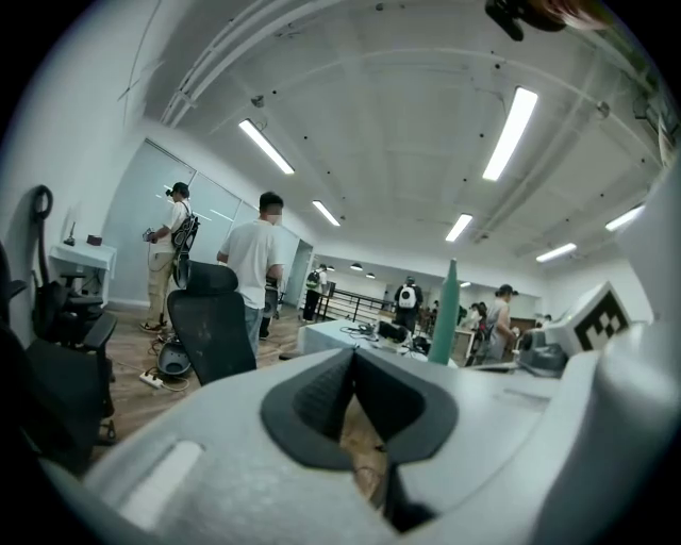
The green grip near <450, 314> — depth in metres? Leave out the unit. -> 0.14
The spot at <389, 257> — depth in metres? Leave out the unit. -> 4.64
The spot at <259, 226> — depth in metres? Leave out the unit. -> 1.05
